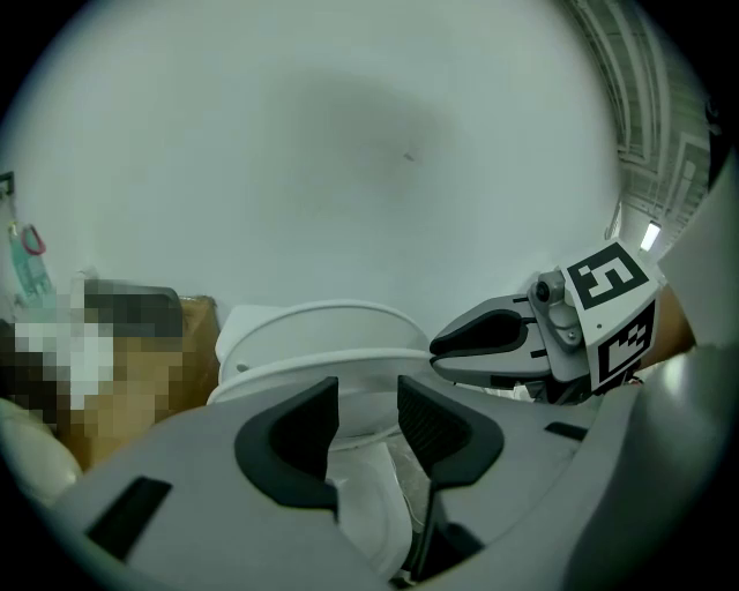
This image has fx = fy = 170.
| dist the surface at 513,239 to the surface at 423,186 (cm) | 42.5 |
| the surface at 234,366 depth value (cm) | 18.6 |
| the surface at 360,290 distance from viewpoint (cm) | 44.6 |
